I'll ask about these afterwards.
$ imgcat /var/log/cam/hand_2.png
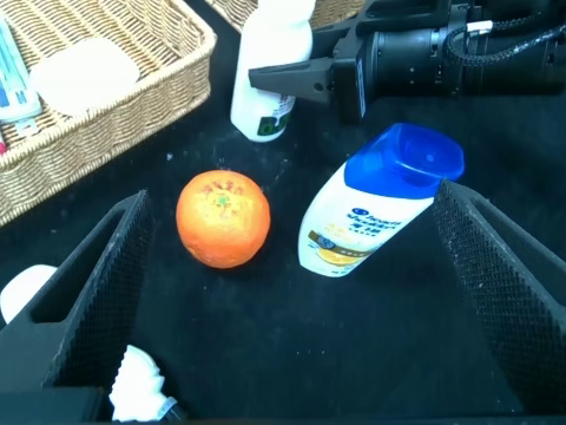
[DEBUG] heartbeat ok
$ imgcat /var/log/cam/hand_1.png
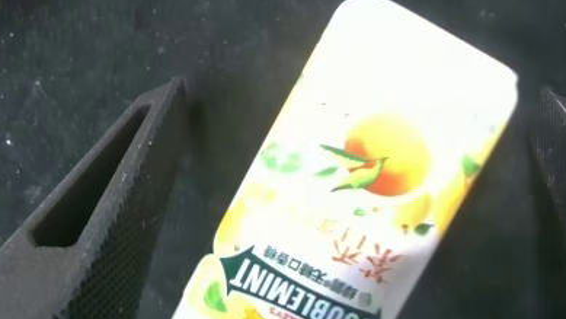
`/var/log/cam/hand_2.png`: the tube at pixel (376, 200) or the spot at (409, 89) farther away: The spot at (409, 89)
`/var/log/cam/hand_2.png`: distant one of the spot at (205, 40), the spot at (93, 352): The spot at (205, 40)
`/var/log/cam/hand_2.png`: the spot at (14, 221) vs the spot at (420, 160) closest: The spot at (420, 160)
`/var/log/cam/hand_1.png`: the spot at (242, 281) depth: 9.6 centimetres
